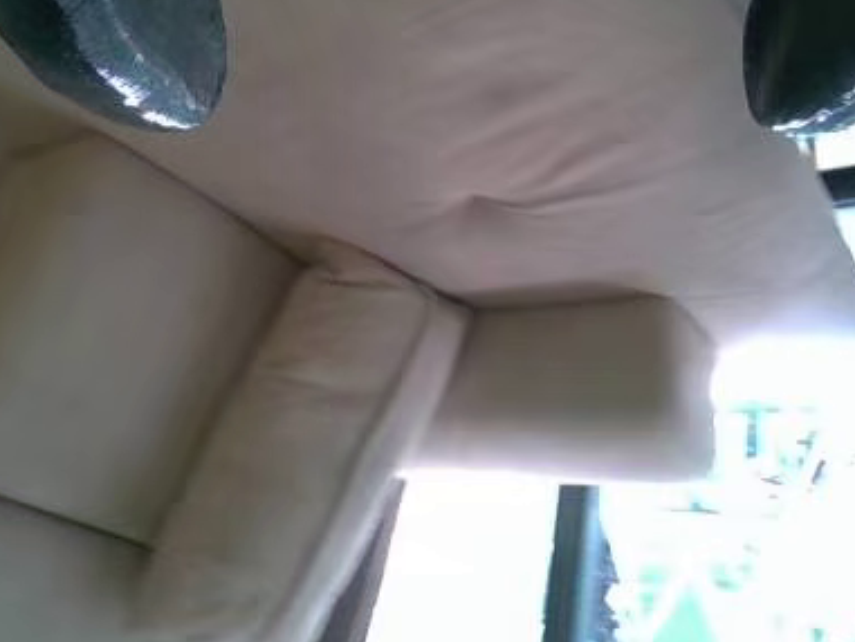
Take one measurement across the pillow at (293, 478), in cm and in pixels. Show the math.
Actual span ≈ 45.3 cm
Endpoints: (206, 641), (403, 278)
Span in pixels = √((403 - 206)² + (641 - 278)²) = 413 px
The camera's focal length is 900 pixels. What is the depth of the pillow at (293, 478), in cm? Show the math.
Distance from the camera = focal length · actual span / span in pixels = 900 · 45.3 / 413 = 98.7 cm
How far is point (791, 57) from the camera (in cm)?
9.5
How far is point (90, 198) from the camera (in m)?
0.929
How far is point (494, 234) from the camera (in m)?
0.981
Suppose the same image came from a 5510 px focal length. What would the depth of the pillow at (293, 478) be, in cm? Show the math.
Distance from the camera = focal length · actual span / span in pixels = 5510 · 45.3 / 413 = 604.4 cm
